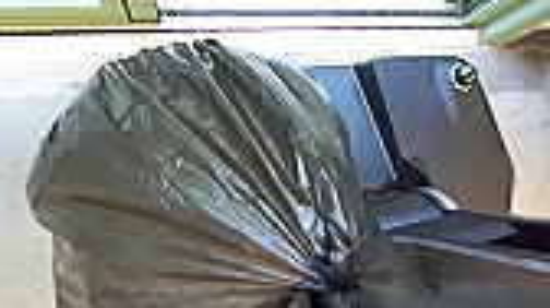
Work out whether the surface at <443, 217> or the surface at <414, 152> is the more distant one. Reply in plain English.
I'd go with the surface at <414, 152>.
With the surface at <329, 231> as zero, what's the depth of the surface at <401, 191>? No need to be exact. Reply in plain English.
The gap is 0.33 meters.
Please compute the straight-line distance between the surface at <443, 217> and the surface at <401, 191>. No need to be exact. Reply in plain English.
Around 0.09 meters, point to point.
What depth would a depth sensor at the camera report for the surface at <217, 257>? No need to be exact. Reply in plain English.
Its depth is about 0.13 meters.
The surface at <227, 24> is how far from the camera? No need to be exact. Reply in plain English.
Estimated at 0.81 meters.
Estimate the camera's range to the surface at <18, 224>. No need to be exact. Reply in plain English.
Close to 0.64 meters.
